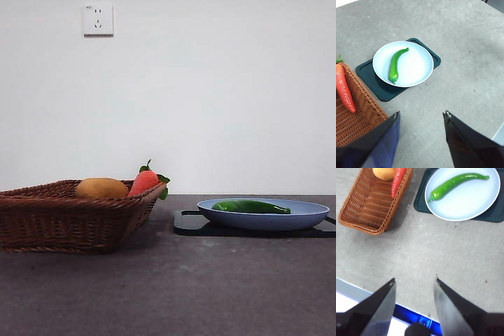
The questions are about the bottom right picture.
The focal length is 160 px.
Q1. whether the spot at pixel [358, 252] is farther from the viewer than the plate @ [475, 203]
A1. Yes.

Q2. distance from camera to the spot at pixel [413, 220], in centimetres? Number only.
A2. 49.2

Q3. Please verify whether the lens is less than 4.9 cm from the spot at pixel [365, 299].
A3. No.

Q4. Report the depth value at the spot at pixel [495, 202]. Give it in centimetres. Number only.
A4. 42.2

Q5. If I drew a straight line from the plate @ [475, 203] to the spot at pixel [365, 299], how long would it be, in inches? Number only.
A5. 16.6

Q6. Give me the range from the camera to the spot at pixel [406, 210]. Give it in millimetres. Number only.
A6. 511

